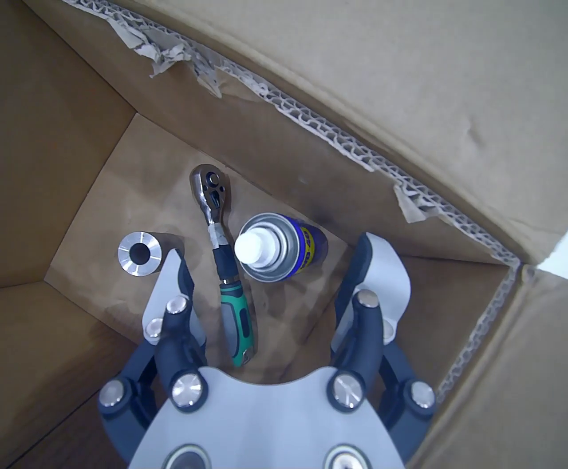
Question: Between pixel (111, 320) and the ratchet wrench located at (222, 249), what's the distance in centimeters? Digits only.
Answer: 14.8

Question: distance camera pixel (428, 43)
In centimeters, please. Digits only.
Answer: 7.3

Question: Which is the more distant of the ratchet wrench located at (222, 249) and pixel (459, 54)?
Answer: ratchet wrench located at (222, 249)

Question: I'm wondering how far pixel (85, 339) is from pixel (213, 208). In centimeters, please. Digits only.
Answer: 17.4

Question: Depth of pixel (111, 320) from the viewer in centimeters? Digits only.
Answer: 22.0

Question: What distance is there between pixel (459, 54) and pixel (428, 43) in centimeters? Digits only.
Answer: 1.3

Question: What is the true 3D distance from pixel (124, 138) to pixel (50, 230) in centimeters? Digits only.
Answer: 11.7

